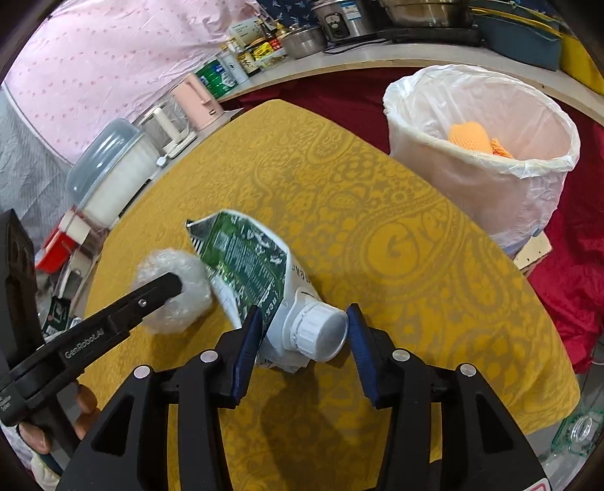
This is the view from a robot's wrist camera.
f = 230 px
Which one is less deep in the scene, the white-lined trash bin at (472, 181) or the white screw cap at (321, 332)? white screw cap
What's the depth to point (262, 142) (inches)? 13.1
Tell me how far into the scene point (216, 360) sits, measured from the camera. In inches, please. 2.8
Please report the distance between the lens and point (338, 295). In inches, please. 5.7
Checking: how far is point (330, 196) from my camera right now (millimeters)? 194
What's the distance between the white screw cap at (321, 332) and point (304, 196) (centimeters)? 14.0
